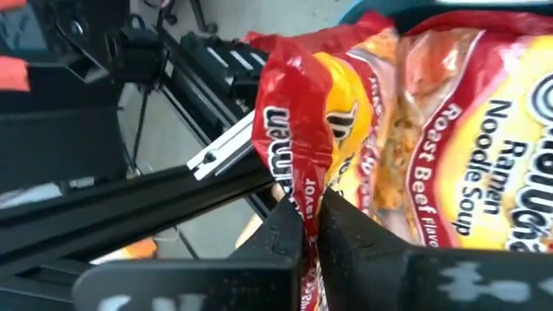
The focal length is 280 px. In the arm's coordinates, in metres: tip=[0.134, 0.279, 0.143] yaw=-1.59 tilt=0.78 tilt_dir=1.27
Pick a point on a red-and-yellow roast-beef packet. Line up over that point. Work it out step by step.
Red-and-yellow roast-beef packet: at (380, 122)
Where the gripper would land: (381, 173)
Gap right in the image ≈ 0.010 m
Gap up in the image ≈ 0.030 m
Image right, in the arm's axes = (cos(yaw), sin(yaw)) = (cos(-1.59), sin(-1.59)) = (-0.019, -1.000)
Image up, in the arm's axes = (-sin(yaw), cos(yaw)) = (1.000, -0.019)
Move = gap right * image right + gap up * image up = 0.010 * (-0.019, -1.000) + 0.030 * (1.000, -0.019) = (0.030, -0.011) m
New position = tip + move = (0.134, 0.279) + (0.030, -0.011) = (0.164, 0.268) m
Length of the move = sqrt(0.030^2 + (-0.011)^2) = 0.032 m
Lined up before moving (within 0.02 m)? 0.032 >= 0.02, so no
